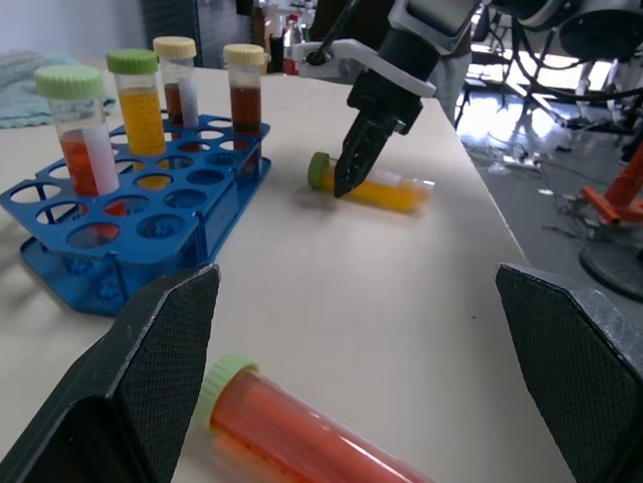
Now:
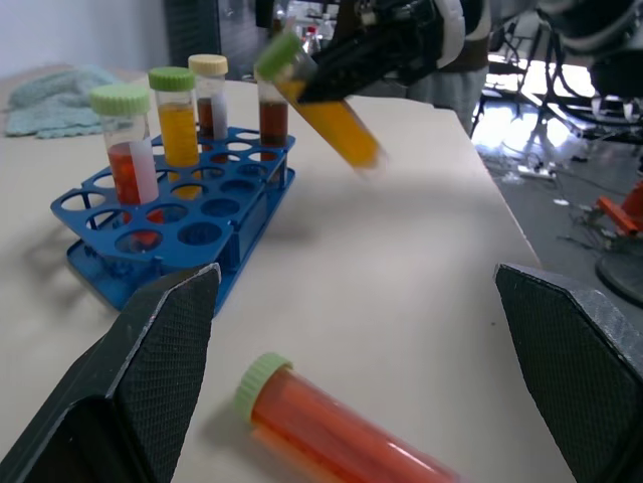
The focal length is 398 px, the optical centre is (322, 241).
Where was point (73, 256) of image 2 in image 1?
[28, 252]
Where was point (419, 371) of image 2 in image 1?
[395, 369]
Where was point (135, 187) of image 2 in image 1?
[91, 178]
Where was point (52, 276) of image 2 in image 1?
[4, 274]
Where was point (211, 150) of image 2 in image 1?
[179, 138]
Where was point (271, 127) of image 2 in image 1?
[244, 114]
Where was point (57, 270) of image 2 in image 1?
[9, 267]
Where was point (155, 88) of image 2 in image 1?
[113, 71]
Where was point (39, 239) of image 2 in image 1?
out of view
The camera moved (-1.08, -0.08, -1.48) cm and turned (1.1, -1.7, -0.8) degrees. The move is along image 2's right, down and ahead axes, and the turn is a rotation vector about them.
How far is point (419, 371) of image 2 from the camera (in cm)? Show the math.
In image 1: (395, 369)
Lens distortion: small
Without the rotation = (395, 369) rotated by (-1.1, 1.7, 0.8) degrees = (406, 379)
Disparity in x = 406 − 419 = -13 px
Pixels from centre = 406 − 322 = 84 px
Depth = (focal length × move right − pixels from centre × move ahead) / disparity = (398 × (-1.08) − 84 × (-1.48)) / (-13) = (-429.84 − (-124.32)) / (-13) = -305.52 / (-13) = 23.5 cm
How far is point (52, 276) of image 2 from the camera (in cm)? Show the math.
In image 1: (4, 274)
Lens distortion: too large to triangulate
Estimated depth ≈ 27.1 cm
